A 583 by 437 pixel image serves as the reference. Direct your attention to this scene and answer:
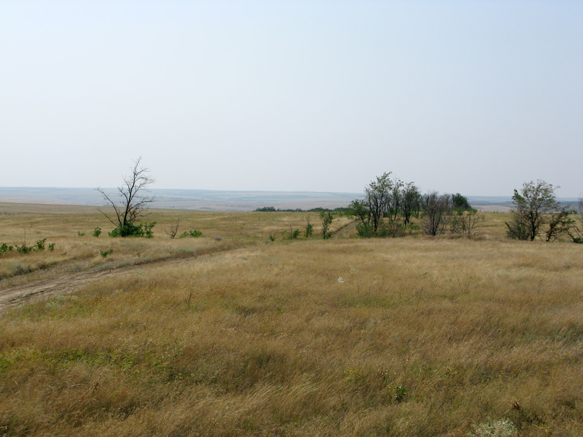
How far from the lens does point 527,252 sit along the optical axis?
2078cm

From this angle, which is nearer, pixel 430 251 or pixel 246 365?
pixel 246 365

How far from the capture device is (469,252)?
70.1 feet

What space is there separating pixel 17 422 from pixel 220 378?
99.7 inches

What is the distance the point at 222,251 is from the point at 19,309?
54.8ft

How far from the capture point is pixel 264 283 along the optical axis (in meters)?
11.8

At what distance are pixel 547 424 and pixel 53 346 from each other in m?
7.98

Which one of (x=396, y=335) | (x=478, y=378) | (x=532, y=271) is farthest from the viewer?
(x=532, y=271)

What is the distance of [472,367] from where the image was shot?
5.69 meters

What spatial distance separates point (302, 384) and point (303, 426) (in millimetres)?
879

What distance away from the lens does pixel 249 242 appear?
33031mm

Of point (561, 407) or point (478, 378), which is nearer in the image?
point (561, 407)

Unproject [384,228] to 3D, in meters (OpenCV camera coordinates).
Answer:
(12.60, 1.31, 41.84)

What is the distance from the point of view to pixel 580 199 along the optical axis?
34.9 meters

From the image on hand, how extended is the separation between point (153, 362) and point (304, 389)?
2.60 metres

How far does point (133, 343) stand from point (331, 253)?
54.0 ft

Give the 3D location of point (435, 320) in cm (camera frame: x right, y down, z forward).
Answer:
(377, 267, 804)

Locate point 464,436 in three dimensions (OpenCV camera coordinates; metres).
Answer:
(2.25, 2.85, 4.01)

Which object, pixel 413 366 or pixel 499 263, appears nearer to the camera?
pixel 413 366

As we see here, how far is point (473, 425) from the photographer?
4.16 metres

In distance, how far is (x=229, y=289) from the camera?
10.7m

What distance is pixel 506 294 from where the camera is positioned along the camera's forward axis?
10492 mm

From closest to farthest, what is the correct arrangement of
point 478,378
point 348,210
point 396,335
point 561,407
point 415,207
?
point 561,407 → point 478,378 → point 396,335 → point 348,210 → point 415,207
